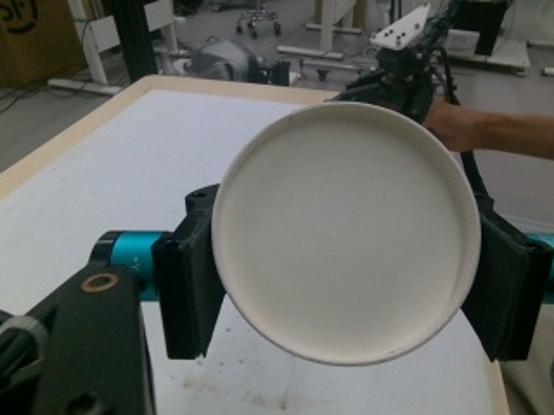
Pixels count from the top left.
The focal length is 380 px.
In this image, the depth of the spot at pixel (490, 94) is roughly 259.0 centimetres.
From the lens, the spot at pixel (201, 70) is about 209.1 centimetres away.
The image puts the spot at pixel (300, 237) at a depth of 8.9 centimetres.
